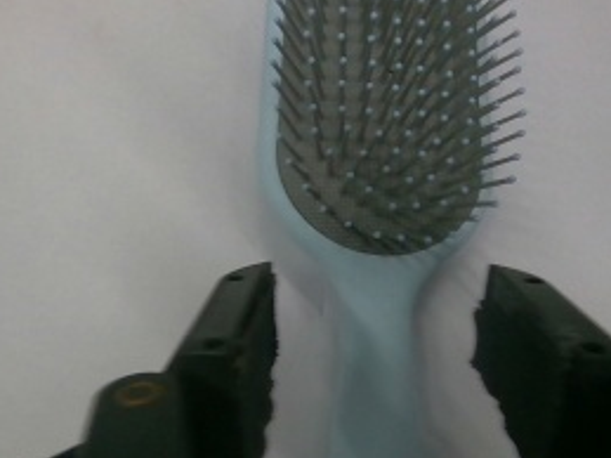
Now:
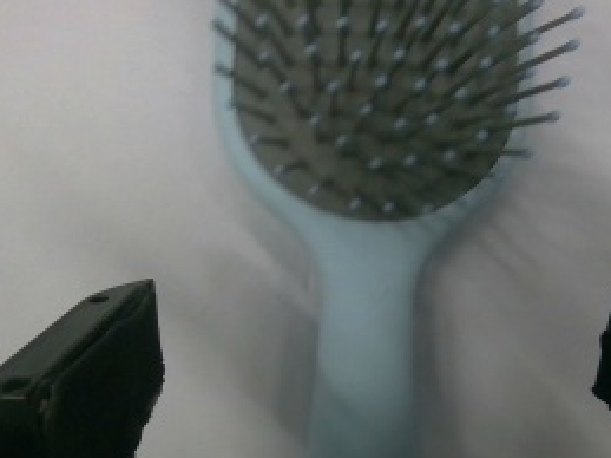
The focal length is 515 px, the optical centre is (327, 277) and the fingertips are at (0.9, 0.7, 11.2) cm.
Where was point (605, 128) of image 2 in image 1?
[547, 195]
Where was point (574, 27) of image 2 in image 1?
[520, 123]
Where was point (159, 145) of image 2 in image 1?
[205, 198]
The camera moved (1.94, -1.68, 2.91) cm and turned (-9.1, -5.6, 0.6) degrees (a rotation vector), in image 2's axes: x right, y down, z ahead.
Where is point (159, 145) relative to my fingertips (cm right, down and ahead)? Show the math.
Match in image 1: (205, 198)
Lens distortion: small
Without the rotation = (205, 198) rotated by (9.1, 5.6, -0.6) degrees = (252, 115)
Disparity in x = 252 - 159 = 93 px
Pixels from centre = 252 - 327 = -75 px
Depth = (focal length * move right - pixels from centre * move ahead) / disparity = (515 * 1.94 - (-75) * 2.91) / 93 = (999.1 - (-218.25)) / 93 = 1217.35 / 93 = 13.1 cm
Right of the camera = (x - centre x) * depth / focal length = (159 - 327) * 13.1 / 515 = -4.3 cm
Down from the camera = (y - centre y) * depth / focal length = (145 - 277) * 13.1 / 515 = -3.4 cm
Offset = (right, down, depth) - fingertips = (-4.3, -3.4, 13.1) - (0.9, 0.7, 11.2) = (-5.2, -4.1, 1.9) cm
Between the fingers? no
